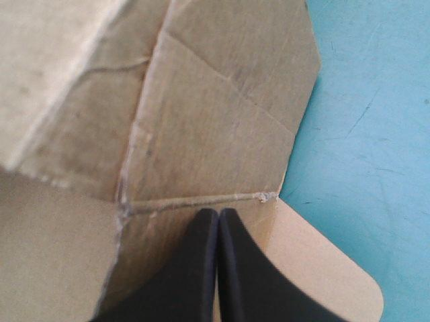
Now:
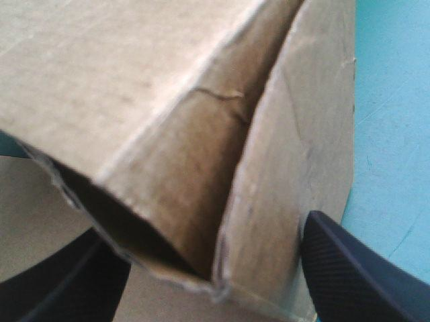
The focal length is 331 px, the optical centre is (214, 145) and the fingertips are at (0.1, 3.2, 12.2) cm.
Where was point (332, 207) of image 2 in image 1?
[287, 102]
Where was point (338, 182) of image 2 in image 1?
[294, 78]
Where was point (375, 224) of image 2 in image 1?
[336, 105]
